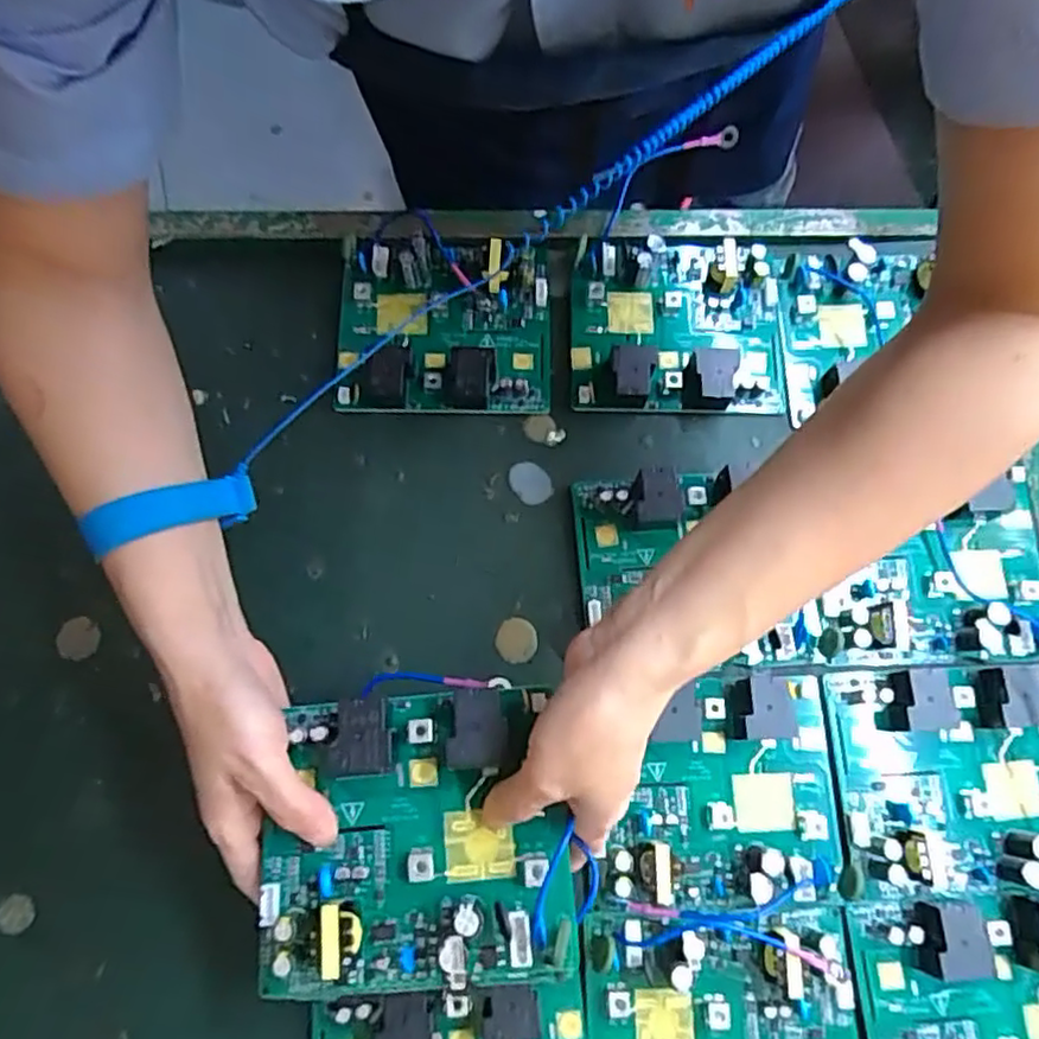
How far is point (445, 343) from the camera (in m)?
0.44
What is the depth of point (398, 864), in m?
0.30
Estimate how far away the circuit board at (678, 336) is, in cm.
46.1
